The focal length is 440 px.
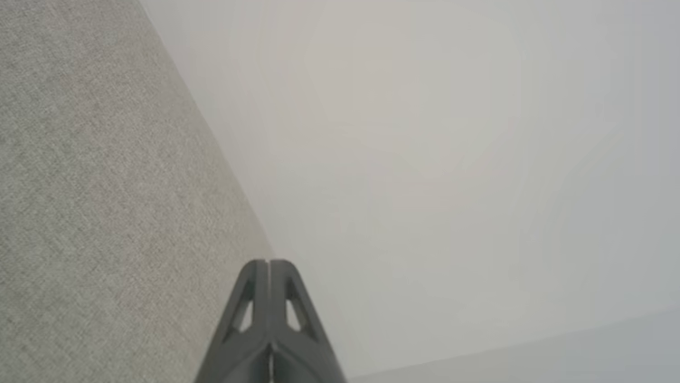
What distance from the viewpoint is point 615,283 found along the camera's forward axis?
714mm

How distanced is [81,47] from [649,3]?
57.4 centimetres

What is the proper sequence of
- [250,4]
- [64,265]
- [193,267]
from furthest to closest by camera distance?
[250,4] → [193,267] → [64,265]

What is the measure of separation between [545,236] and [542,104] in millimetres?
198

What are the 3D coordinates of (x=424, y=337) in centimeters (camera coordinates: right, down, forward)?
(14.5, 25.2, 76.9)

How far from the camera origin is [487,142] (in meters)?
0.624

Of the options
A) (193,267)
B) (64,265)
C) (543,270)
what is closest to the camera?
(64,265)

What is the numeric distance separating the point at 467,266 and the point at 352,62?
355 mm

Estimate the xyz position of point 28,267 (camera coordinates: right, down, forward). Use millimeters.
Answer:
(-130, 31, 167)

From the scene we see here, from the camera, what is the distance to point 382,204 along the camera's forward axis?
66.2 centimetres

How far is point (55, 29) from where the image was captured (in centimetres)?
25.0

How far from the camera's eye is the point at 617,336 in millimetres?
759

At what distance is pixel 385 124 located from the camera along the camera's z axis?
613 mm

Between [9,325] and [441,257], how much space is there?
2.037 feet

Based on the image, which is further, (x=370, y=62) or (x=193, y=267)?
(x=370, y=62)

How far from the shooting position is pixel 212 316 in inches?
11.80

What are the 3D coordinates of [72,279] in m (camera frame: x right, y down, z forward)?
(-0.123, 0.040, 0.187)

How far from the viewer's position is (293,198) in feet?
2.157

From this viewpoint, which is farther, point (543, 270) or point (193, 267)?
point (543, 270)

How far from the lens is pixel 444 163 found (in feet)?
2.086

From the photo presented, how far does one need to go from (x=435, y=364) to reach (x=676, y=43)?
0.572 m

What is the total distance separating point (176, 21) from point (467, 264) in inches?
21.14

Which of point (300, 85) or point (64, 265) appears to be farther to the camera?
point (300, 85)
